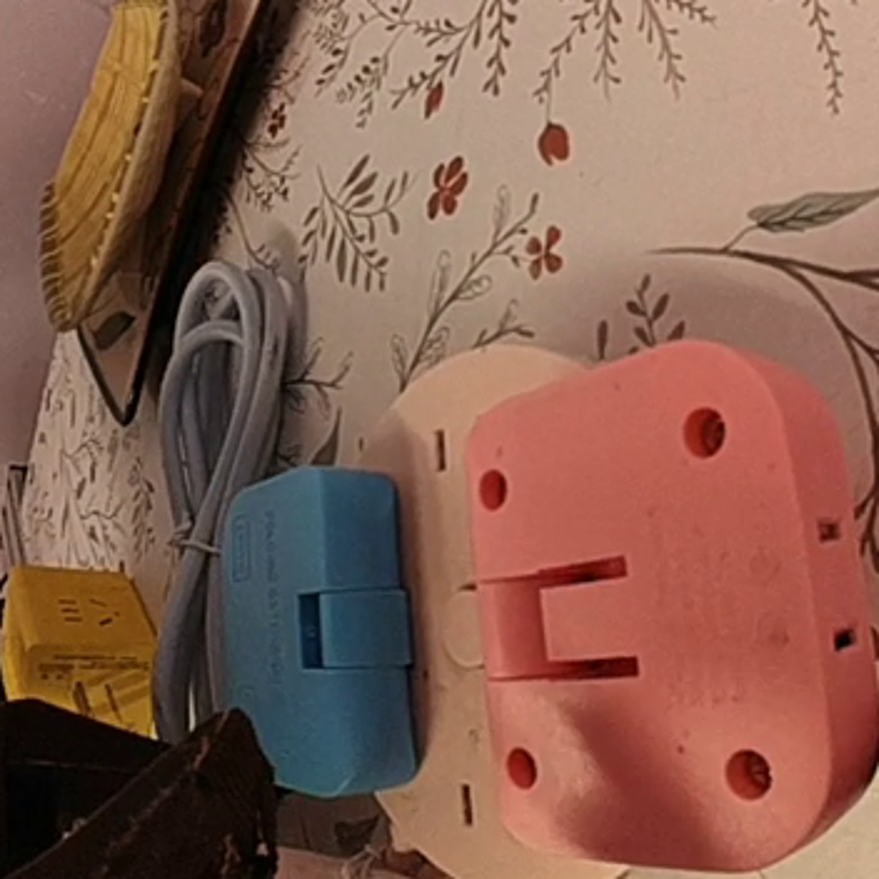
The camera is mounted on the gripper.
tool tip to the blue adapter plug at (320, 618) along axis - 0.050 metres.
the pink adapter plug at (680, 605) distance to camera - 0.097 metres.
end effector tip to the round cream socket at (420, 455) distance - 0.078 metres.
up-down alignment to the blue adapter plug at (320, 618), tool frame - Down 0.027 metres.
